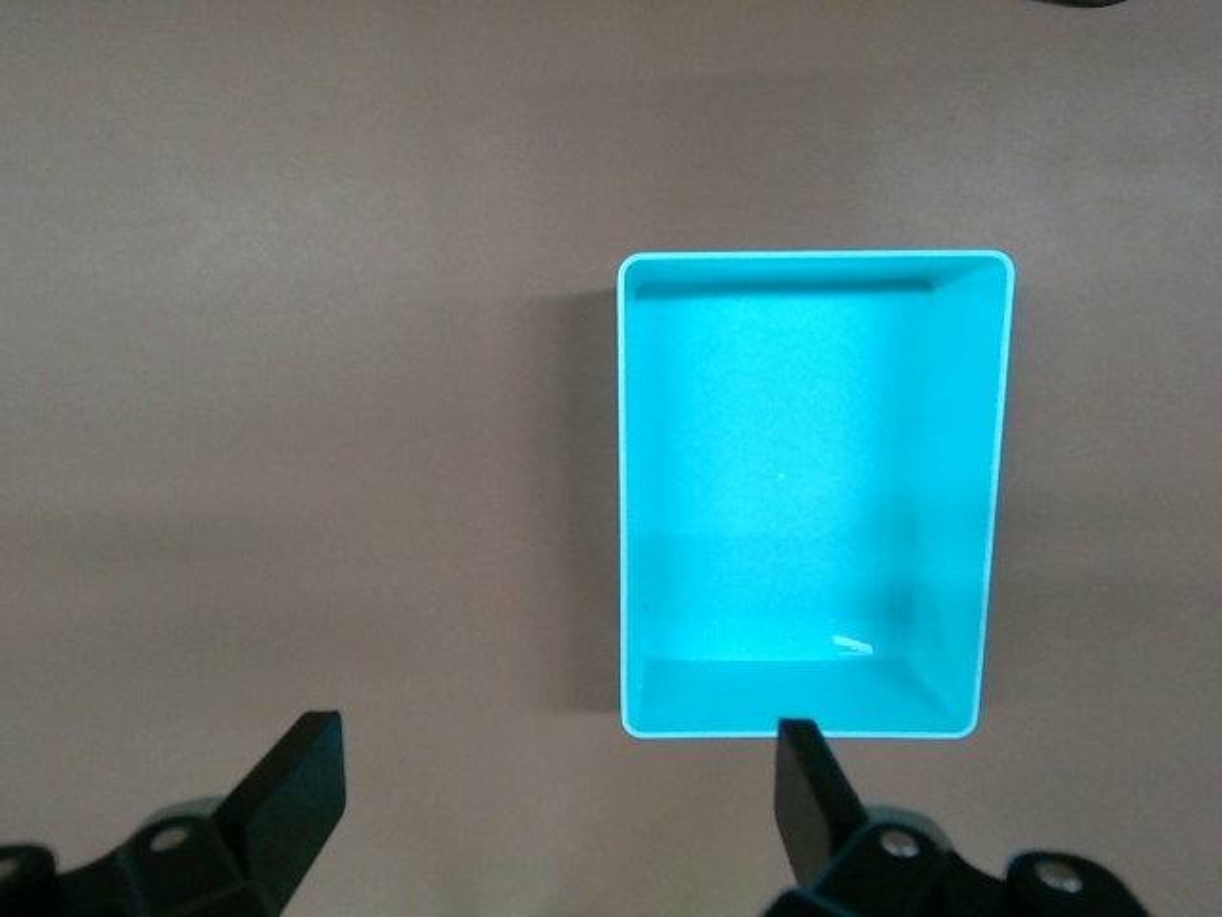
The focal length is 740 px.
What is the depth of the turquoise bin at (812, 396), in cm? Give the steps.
Real size ≈ 25.6 cm
Opposite edges: (621, 493), (995, 493)
Size in the image = 995 - 621 = 374 px
Depth = focal length · real size / size in the image = 740 · 25.6 / 374 = 50.7 cm
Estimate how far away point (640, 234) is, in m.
0.539
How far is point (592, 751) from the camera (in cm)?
60.5
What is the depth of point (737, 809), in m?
0.609
